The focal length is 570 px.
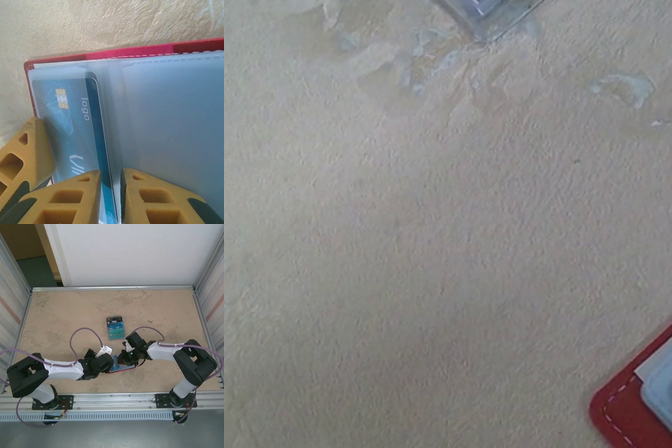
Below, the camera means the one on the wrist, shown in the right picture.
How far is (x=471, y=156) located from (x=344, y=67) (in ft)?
0.187

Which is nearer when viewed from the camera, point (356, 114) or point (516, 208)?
point (516, 208)

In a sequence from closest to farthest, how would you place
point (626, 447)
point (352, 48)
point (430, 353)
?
point (626, 447), point (430, 353), point (352, 48)

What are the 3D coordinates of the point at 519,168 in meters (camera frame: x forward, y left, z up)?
(0.143, -0.018, 0.014)

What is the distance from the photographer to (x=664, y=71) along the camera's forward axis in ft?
0.449

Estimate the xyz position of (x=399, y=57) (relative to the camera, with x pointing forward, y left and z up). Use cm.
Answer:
(17.2, 1.4, 4.9)

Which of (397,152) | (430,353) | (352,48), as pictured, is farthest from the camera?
(352,48)

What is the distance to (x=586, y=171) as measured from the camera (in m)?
0.135

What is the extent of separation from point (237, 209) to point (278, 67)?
0.164ft

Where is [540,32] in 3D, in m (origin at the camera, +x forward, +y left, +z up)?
(0.156, -0.026, 0.052)

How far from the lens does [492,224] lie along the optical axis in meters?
0.140

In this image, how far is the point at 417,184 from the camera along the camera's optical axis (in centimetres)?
15.4

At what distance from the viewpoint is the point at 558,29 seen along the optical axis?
154 mm

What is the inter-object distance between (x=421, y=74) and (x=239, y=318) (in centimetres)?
8.6

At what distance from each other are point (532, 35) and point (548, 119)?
2.7cm

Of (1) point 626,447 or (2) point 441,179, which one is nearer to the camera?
(1) point 626,447

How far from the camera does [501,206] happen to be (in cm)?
14.1

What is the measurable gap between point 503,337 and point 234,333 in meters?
0.078

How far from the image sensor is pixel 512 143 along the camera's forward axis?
0.146 metres

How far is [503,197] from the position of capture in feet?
0.465

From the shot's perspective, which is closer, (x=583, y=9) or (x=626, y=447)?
(x=626, y=447)

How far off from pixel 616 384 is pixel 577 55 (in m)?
0.085

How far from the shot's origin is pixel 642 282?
4.74 inches
